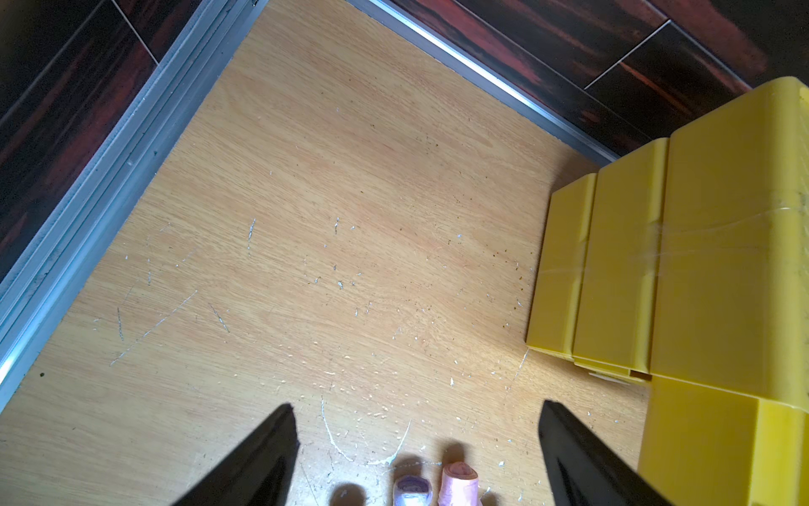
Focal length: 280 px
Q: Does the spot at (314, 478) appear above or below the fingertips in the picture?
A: The spot at (314, 478) appears below the fingertips in the picture.
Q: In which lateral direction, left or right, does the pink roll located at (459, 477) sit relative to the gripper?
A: The pink roll located at (459, 477)? right.
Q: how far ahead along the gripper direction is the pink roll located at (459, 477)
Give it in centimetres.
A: Still 10.0 centimetres.
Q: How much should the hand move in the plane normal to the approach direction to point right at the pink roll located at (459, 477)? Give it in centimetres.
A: Move the gripper 4.5 centimetres to the right and 23.0 centimetres down.
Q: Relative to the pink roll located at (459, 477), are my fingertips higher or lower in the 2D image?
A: The fingertips are higher in the 2D image.
